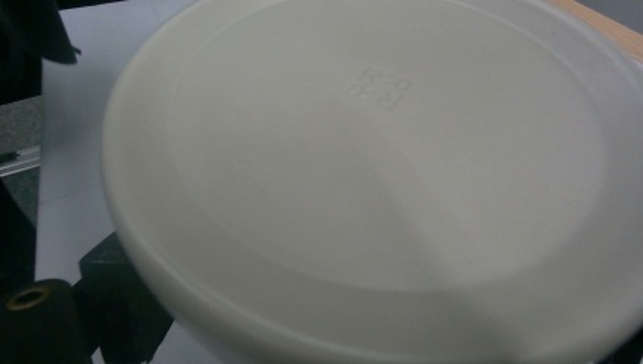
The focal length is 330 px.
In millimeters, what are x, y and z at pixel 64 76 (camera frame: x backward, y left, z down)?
(-280, 220, -90)

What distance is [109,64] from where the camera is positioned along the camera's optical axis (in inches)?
11.55

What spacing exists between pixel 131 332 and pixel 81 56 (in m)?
0.331

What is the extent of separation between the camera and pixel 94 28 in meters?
0.325

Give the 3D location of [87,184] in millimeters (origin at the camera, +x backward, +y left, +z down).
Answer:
(-217, 155, 2)

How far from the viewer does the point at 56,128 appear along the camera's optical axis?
0.808ft

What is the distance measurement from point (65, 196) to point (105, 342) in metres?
0.195

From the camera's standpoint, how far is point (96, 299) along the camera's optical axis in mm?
62

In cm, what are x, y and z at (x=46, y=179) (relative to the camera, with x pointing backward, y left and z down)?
(-21.8, 18.4, -0.1)

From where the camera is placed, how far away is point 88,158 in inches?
9.07

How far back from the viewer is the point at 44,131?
0.802 ft

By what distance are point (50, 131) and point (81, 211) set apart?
87 millimetres

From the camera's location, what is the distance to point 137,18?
33.9 cm

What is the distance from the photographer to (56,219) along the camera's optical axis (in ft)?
0.660

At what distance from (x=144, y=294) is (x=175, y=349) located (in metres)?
0.117

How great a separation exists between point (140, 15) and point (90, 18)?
0.048m

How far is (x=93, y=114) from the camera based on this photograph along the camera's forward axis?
0.256 meters
